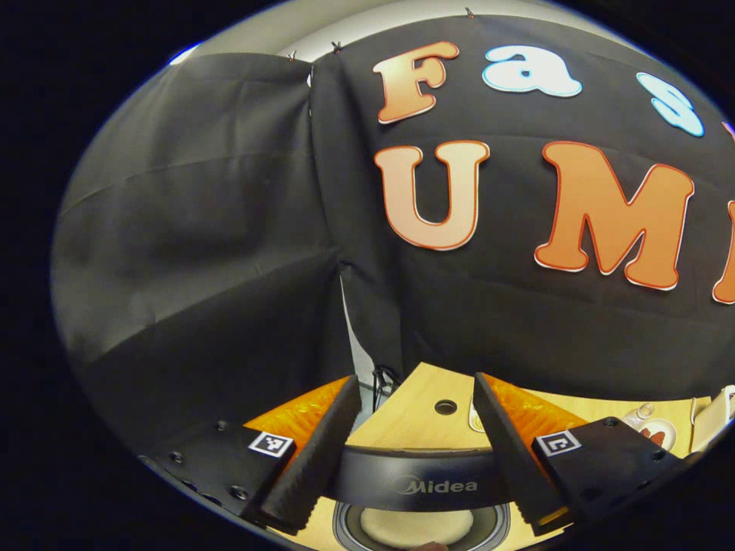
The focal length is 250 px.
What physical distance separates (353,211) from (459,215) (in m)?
0.391

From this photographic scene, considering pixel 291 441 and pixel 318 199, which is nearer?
pixel 291 441

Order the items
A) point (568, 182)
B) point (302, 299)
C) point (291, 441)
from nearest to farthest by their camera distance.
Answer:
point (291, 441) < point (568, 182) < point (302, 299)

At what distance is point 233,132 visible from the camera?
1.717ft

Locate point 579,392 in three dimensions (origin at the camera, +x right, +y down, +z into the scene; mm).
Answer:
(572, 382, 414)

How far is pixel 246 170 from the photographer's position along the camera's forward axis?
591 millimetres

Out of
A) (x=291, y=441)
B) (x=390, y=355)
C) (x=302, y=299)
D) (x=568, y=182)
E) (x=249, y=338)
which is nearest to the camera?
(x=291, y=441)

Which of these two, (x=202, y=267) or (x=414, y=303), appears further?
(x=414, y=303)

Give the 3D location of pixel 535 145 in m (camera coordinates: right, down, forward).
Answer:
(0.315, -0.302, 0.334)

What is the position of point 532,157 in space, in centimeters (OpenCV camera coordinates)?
(31.2, -27.4, 35.0)

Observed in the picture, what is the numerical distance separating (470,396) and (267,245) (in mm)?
741

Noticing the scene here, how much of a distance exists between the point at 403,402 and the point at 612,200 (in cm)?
71.0

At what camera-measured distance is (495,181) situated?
0.427 m

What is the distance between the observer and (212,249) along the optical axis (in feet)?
1.795

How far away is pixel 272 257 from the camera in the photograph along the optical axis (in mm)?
695

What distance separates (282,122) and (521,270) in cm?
88.2

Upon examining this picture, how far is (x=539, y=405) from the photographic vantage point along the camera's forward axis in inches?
3.24

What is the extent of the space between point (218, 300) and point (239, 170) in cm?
40.4

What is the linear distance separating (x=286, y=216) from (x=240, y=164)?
244 mm

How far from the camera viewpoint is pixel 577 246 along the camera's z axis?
343 mm

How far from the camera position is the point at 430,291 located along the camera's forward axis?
0.662 meters

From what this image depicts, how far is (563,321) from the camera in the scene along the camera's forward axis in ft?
1.350
